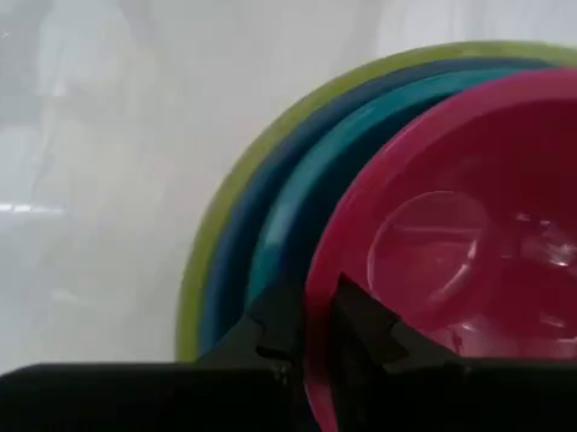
- the magenta-pink bowl near (x=487, y=216) range from camera (cm): 13.3
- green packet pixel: no green packet visible
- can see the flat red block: no
- closer one (the spot at (x=177, y=18), the spot at (x=17, y=395)): spot at (x=17, y=395)
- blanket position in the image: no blanket visible
